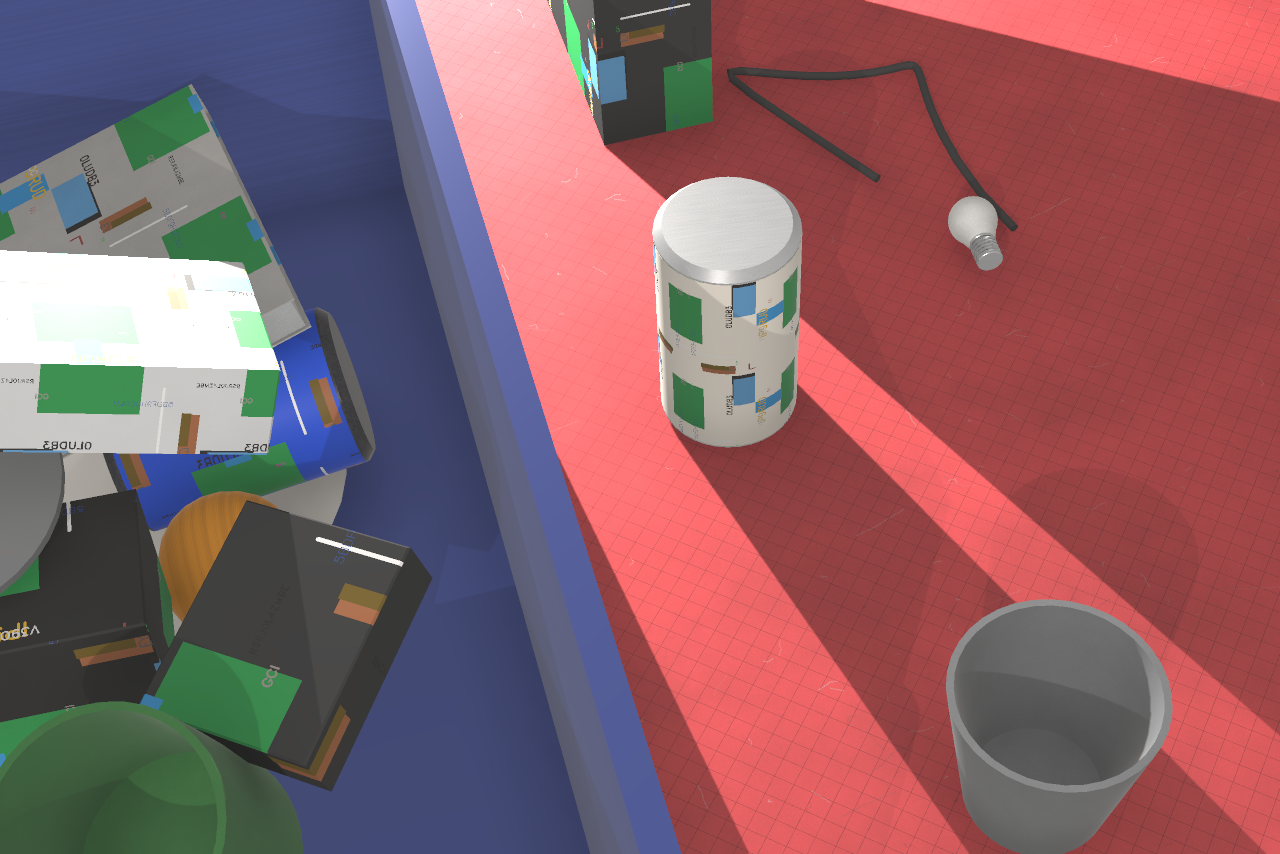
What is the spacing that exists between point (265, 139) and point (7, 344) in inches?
12.72

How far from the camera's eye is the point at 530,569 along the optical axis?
740mm

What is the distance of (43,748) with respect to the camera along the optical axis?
657 mm

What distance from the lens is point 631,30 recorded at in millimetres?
1002

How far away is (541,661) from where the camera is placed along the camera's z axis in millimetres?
813

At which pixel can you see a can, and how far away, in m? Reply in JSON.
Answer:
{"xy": [728, 309], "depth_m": 0.842}

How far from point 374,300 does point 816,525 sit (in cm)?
26.3

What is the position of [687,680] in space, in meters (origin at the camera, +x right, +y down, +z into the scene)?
(0.021, 0.111, 0.843)

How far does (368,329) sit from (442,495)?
115 mm

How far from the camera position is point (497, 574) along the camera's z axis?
0.879 m

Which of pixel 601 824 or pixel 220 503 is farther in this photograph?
pixel 220 503

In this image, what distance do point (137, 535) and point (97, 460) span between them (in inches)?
7.92

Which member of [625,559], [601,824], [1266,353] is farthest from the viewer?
[1266,353]

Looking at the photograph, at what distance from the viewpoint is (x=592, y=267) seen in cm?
100.2

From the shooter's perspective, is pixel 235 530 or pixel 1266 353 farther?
pixel 1266 353

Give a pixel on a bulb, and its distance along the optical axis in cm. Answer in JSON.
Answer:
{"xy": [977, 230], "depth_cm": 97.9}

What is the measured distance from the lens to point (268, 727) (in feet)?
2.189

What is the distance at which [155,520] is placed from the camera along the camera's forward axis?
33.82 inches

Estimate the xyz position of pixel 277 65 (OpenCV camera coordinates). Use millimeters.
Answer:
(-180, -180, 959)
